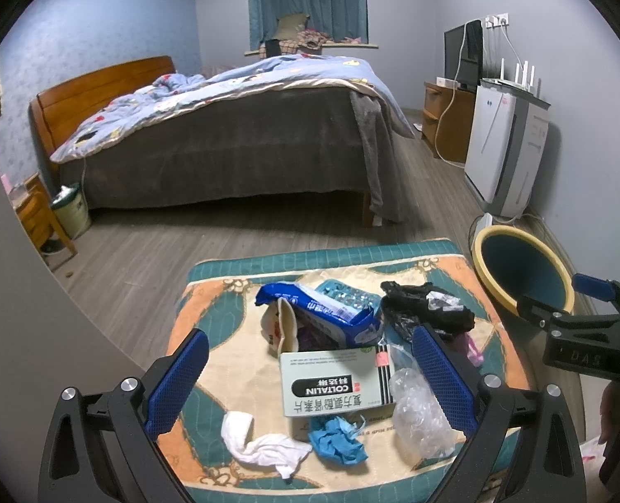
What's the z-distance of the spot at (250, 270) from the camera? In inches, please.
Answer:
16.9in
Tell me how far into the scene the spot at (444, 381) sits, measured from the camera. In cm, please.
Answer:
7.5cm
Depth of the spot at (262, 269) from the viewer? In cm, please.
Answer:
43.0cm
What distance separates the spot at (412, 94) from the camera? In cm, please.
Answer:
252.2cm
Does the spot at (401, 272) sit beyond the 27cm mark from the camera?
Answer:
yes
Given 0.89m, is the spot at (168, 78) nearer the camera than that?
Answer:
no
